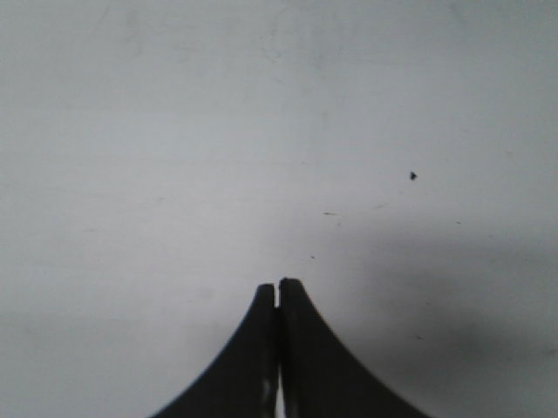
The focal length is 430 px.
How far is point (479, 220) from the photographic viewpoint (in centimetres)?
27.2

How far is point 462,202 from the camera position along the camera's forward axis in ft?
0.895

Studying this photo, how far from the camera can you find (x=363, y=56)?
281 millimetres

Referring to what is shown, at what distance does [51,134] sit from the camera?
282mm

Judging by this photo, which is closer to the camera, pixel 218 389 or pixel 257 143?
pixel 218 389

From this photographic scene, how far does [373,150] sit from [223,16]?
132mm

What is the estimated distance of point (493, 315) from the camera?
10.53 inches

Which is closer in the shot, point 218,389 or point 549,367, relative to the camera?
point 218,389

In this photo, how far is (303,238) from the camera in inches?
10.77

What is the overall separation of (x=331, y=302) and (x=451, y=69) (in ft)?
0.553

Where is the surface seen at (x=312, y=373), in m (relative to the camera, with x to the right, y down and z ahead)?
(0.006, 0.029, 0.072)

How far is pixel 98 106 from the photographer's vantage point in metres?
0.282

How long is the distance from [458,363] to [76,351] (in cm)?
23.7

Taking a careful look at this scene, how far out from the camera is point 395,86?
279 millimetres

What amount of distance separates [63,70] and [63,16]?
36 mm

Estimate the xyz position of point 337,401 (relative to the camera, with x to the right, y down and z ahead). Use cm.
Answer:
(0.9, 3.0, 6.4)

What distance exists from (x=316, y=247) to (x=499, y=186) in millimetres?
122

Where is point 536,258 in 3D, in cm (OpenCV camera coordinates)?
(16.2, 3.7, 26.9)

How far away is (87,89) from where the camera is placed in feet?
0.929

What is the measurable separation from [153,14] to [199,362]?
0.745 feet

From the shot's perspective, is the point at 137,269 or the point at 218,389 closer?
the point at 218,389
